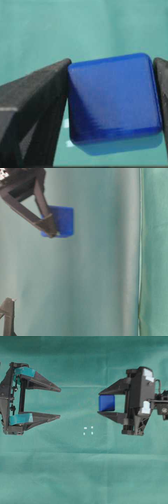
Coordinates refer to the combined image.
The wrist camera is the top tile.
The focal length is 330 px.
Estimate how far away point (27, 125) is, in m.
0.097
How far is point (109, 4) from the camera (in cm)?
45.9
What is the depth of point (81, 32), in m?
0.435
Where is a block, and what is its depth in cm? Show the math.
Position in the image: (114, 96)
Opposite edges: (68, 105), (155, 93)
Size in pixels = sqrt((155 - 68)**2 + (105 - 93)**2) = 88 px
Real size ~ 3.8 cm
Distance from the camera = focal length * real size / size in pixels = 330 * 3.8 / 88 = 14.2 cm
